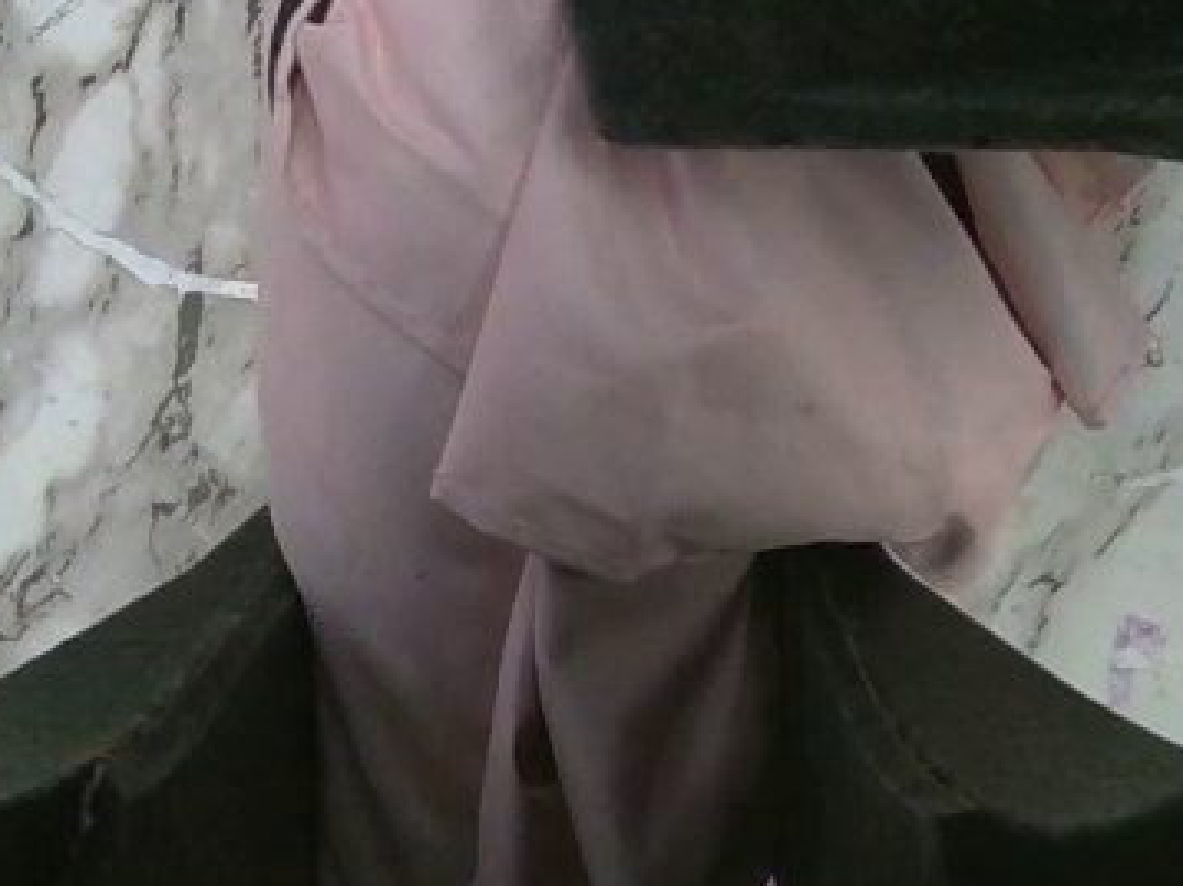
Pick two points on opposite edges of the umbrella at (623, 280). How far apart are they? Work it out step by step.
Physical size ≈ 6.4 cm
Opposite edges: (263, 289), (1116, 269)
Size in the image = sqrt((1116 - 263)^2 + (289 - 269)^2) = 853 px
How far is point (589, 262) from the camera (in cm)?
9.1
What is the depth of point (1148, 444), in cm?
15.7
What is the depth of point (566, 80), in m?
0.091
